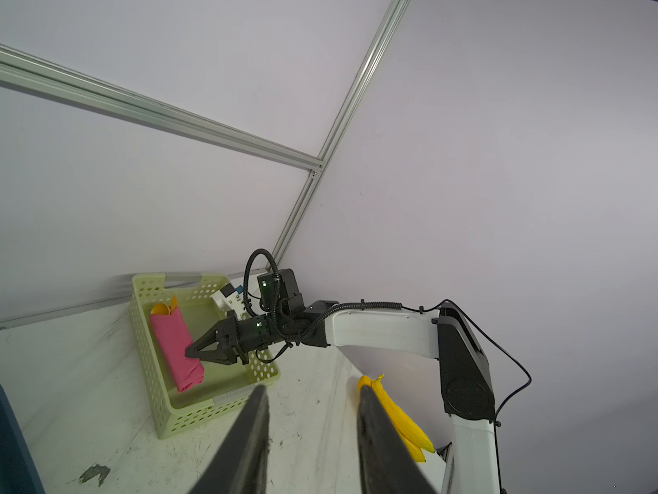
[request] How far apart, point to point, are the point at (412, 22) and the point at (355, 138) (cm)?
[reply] 29.7 cm
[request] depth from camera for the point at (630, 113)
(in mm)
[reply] 549 mm
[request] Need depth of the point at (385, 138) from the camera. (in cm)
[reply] 78.0 cm
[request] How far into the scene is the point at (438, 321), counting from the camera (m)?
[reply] 0.373 m
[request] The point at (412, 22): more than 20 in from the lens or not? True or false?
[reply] true
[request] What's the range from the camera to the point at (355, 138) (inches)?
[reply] 32.5 in
